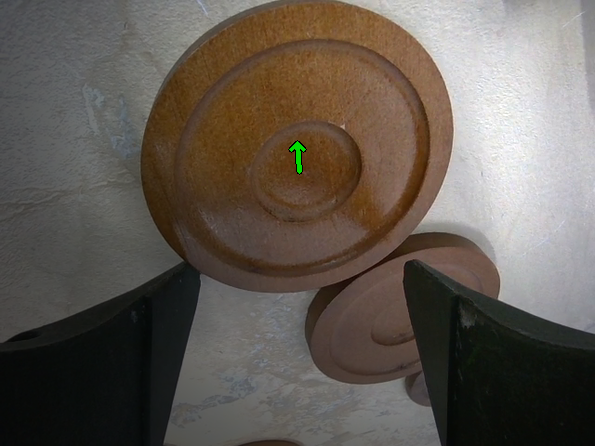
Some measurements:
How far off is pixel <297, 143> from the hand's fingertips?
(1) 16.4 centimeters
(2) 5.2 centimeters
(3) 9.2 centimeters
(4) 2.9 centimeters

2

